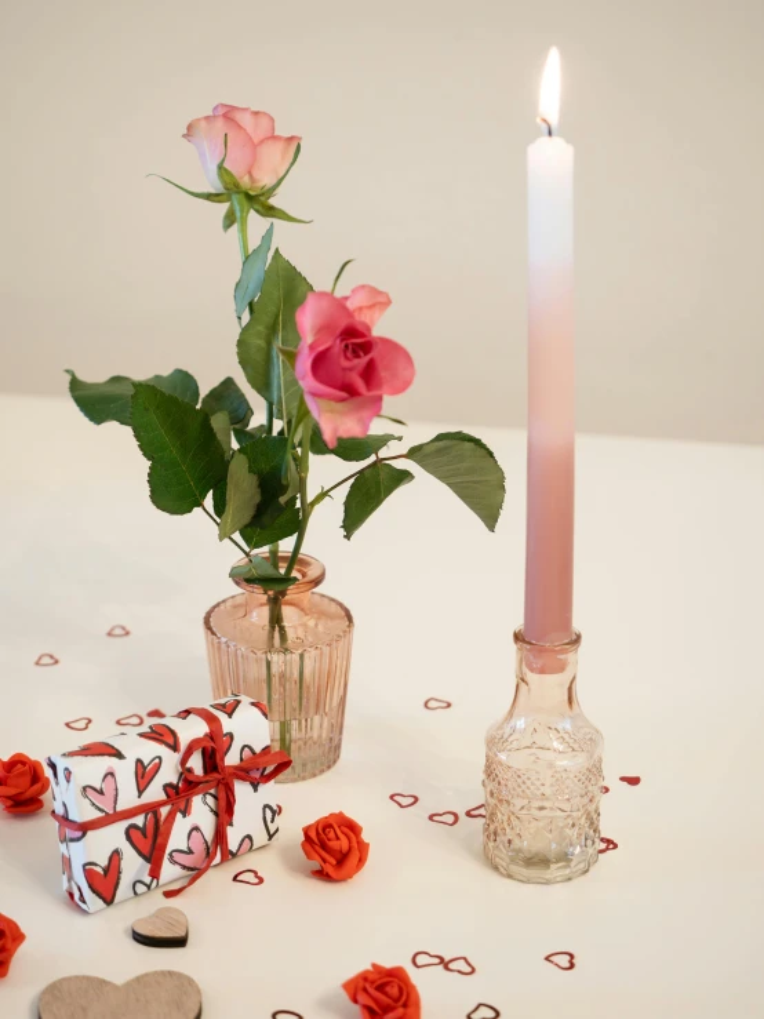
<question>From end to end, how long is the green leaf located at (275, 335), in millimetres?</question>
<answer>76 mm</answer>
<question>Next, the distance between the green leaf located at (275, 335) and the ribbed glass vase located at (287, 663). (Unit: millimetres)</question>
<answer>161 mm</answer>
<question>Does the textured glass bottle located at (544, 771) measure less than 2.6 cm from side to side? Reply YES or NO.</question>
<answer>NO</answer>
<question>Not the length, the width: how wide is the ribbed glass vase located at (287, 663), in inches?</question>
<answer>2.8 in</answer>
